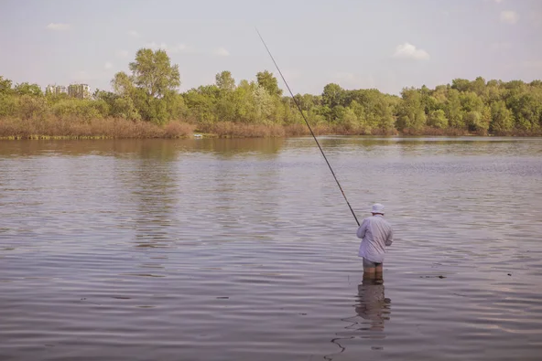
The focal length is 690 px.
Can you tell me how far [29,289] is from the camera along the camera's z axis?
12072 millimetres

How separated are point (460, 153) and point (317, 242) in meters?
58.1

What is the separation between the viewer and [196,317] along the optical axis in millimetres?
10329

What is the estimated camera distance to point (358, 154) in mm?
69436

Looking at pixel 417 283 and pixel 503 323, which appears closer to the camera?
pixel 503 323

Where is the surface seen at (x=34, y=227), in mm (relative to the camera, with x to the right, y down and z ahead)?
(-6803, 1342, 19720)

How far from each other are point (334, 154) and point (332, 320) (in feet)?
194

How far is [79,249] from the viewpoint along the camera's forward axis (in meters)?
16.1

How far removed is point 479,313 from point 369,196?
62.9ft

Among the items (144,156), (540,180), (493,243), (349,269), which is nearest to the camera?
(349,269)

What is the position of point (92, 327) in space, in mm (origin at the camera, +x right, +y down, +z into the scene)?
(-2542, 2093, 9744)

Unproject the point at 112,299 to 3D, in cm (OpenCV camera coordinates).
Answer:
(-262, 197, 1133)

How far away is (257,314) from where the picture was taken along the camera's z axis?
1048cm

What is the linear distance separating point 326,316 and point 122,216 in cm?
1327

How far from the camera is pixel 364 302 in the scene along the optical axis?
36.8 feet

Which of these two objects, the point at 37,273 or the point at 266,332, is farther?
the point at 37,273

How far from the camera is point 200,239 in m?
17.8

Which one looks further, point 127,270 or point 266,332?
point 127,270

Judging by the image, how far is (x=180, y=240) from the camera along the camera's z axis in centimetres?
1761

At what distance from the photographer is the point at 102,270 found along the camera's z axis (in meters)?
13.7

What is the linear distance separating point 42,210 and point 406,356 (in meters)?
17.7

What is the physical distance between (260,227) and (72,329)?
424 inches

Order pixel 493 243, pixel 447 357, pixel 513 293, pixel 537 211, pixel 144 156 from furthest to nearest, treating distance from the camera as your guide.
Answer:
pixel 144 156 > pixel 537 211 > pixel 493 243 > pixel 513 293 > pixel 447 357
